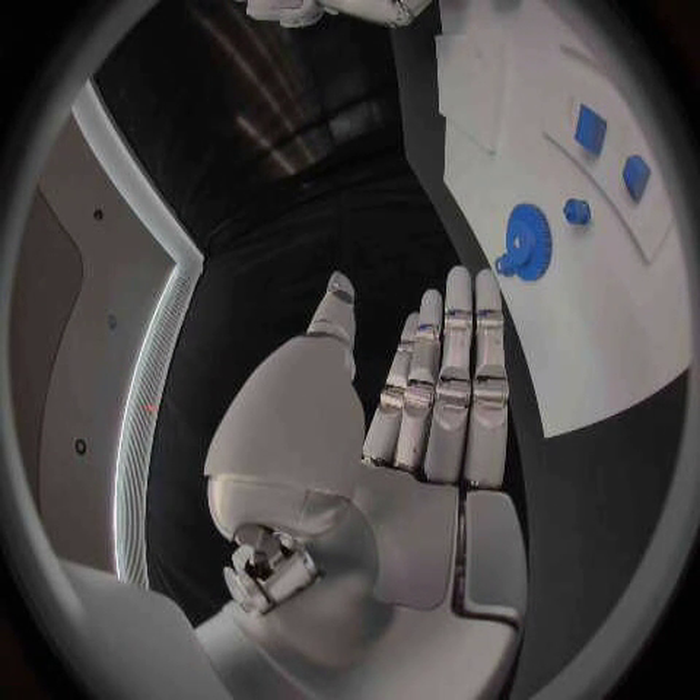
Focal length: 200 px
Input: Looking at this photo, would you say the point at (199, 331) is nearer to the camera than the point at (430, 255)? Yes or no?
Output: No
Input: Out of the point at (210, 266) and the point at (218, 188), which is closer in?
Output: The point at (218, 188)
Input: Judging from the image, how far is the point at (190, 366) from the point at (199, 331), in meters?
Output: 0.209 metres
Input: distance camera the point at (298, 200)
(in meters)
Output: 1.127 metres
Input: i need the depth for the point at (180, 280)
(in meters)
Output: 1.230 metres
Input: the depth at the point at (190, 366), in meters?
Output: 1.069 metres
